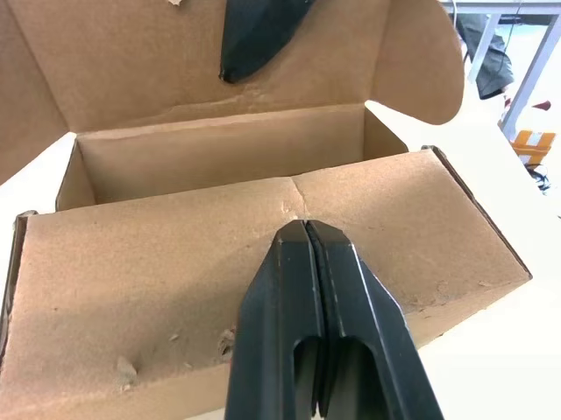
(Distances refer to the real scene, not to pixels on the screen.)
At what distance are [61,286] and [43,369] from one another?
21mm

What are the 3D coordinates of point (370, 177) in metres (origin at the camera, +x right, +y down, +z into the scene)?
(0.033, -0.012, 0.126)

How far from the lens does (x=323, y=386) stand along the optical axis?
6.3 cm

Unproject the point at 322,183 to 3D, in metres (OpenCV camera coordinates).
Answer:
(0.015, -0.010, 0.122)

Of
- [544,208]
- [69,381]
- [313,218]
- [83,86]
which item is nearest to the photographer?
[69,381]

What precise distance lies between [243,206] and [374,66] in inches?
5.72

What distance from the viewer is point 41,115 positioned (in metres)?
0.167

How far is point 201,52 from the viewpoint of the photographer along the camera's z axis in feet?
0.548

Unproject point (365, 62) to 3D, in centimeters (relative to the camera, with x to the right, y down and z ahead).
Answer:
(4.7, -8.2, 18.9)

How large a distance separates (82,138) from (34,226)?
9.8 cm

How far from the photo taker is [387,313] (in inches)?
2.42

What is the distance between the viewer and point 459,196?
12.3cm

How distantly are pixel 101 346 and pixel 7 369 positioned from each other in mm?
21

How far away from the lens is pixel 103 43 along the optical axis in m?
0.152

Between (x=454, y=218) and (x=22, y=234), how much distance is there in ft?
0.454

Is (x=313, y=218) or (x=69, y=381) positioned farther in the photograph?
(x=313, y=218)

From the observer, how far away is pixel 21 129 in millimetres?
162

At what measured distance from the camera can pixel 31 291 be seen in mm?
91

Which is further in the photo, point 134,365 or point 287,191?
point 287,191

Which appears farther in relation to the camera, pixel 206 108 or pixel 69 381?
pixel 206 108

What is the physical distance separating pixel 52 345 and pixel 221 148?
14.4 cm

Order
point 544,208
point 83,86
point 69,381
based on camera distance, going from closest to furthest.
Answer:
point 69,381
point 83,86
point 544,208

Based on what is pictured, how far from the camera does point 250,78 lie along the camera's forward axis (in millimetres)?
182
